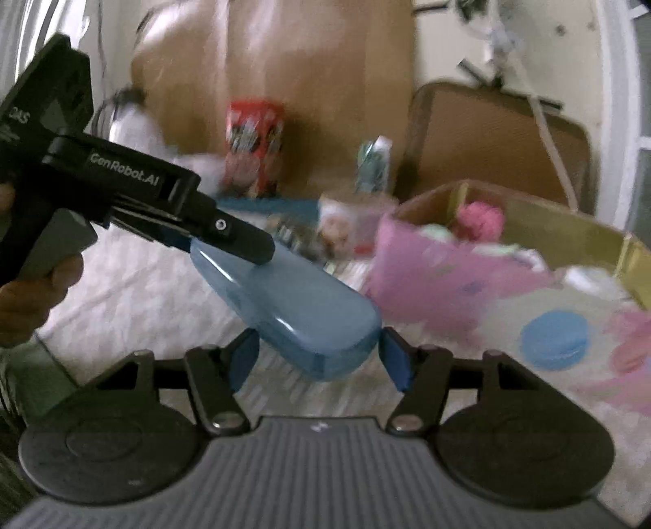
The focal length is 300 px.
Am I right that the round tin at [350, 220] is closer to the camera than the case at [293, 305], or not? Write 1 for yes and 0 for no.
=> 0
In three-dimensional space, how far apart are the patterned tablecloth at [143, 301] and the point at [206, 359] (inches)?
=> Best guess: 7.3 inches.
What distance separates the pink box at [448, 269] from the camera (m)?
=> It's 0.185 metres away.
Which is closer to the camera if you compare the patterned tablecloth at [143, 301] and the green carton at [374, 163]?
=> The patterned tablecloth is nearer.
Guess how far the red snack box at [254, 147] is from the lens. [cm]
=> It's 51.6 centimetres away.
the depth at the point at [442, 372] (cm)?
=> 7.4 centimetres.
